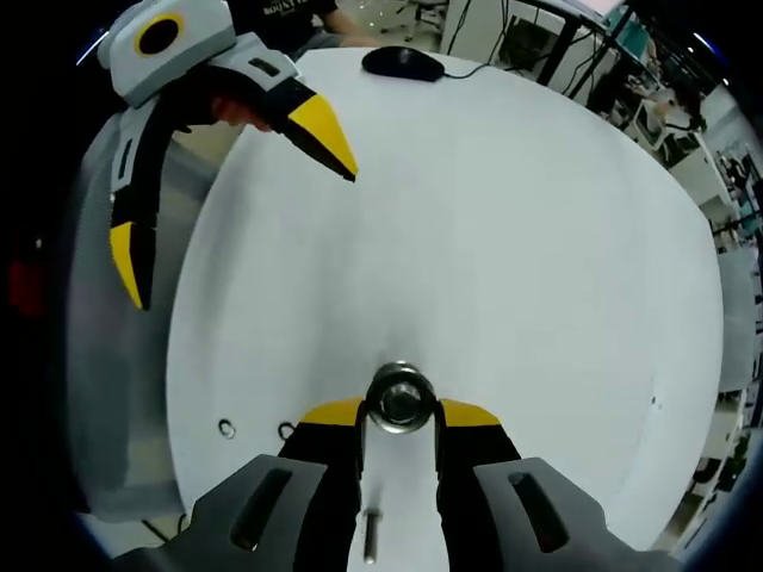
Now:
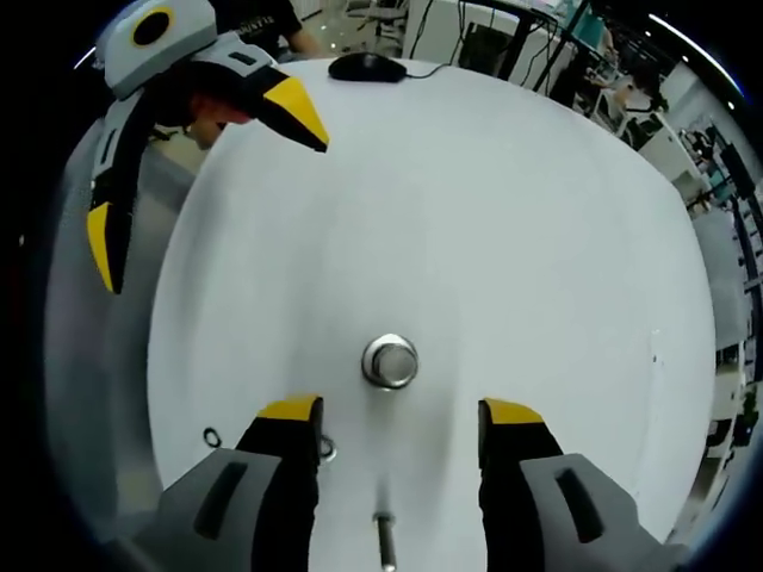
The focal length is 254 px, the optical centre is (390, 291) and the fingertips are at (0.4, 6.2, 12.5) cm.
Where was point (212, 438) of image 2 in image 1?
[226, 429]
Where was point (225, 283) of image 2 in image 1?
[248, 285]
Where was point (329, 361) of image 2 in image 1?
[347, 365]
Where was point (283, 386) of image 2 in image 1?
[302, 386]
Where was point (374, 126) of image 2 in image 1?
[407, 131]
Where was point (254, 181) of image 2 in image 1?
[278, 185]
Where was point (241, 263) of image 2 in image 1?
[263, 268]
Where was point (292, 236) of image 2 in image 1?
[315, 245]
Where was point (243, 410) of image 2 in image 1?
[264, 408]
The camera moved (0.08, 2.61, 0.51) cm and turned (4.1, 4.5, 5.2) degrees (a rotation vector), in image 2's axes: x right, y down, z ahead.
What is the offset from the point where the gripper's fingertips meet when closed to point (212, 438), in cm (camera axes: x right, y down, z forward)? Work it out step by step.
Same point in image 1: (226, 429)
Lens distortion: significant, but it mostly cancels in the depth
With the camera's turn undone = (226, 429) rotated by (-4.1, -4.5, -5.2) degrees = (203, 479)
Shift in y = 479 − 438 = 41 px
Pixels from centre = 479 − 291 = 188 px
Depth = (focal length × move down − pixels from centre × move ahead) ÷ shift = (254 × 2.61 − 188 × 0.51) ÷ 41 = (662.94 − 95.88) ÷ 41 = 567.06 ÷ 41 = 13.8 cm
Right of the camera ≈ -14.1 cm
Down from the camera ≈ 11.7 cm
From the fingertips = (right, down, depth) − fingertips = (-14.1, 11.7, 13.8) − (0.4, 6.2, 12.5) = (-14.5, 5.5, 1.3) cm
Between the fingers? no
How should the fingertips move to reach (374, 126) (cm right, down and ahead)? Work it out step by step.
Same point in image 1: (407, 131)
Lens distortion: too large to triangulate
Depth ≈ 22.7 cm
Right of the camera ≈ -1.6 cm
Down from the camera ≈ -17.4 cm
From the fingertips = (right, down, depth) − fingertips = (-1.6, -17.4, 22.7) − (0.4, 6.2, 12.5) = (-2.0, -23.6, 10.2) cm
Between the fingers? no
